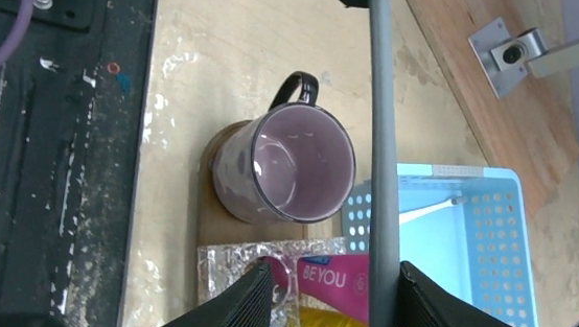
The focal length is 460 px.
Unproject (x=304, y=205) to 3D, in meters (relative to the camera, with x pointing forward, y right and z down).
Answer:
(0.369, 0.013, 0.034)

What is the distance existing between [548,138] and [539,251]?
0.176m

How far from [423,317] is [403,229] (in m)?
0.428

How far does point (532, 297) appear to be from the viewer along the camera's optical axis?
0.479m

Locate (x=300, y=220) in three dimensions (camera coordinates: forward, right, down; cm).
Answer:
(32.3, 0.9, 4.0)

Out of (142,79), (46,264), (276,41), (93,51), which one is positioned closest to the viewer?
(46,264)

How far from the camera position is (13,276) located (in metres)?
0.335

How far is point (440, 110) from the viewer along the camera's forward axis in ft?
1.889

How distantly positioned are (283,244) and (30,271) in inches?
7.06

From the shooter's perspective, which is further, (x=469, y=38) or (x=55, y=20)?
(x=469, y=38)

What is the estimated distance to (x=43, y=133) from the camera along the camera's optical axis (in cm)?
35.8

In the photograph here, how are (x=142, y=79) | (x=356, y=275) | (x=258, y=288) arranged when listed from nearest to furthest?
(x=258, y=288) → (x=356, y=275) → (x=142, y=79)

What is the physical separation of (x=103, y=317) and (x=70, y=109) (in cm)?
16.2

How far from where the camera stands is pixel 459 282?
0.540 meters

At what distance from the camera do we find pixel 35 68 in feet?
1.183

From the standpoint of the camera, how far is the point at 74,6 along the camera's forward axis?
375mm

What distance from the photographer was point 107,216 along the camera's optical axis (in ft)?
1.254

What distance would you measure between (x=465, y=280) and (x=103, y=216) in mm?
412

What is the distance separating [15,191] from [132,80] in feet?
0.424

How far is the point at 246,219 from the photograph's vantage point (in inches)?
14.80

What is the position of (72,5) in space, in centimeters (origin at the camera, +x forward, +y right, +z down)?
(37.5, -17.0, -12.5)

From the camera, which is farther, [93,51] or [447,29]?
[447,29]

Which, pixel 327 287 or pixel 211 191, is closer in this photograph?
pixel 327 287
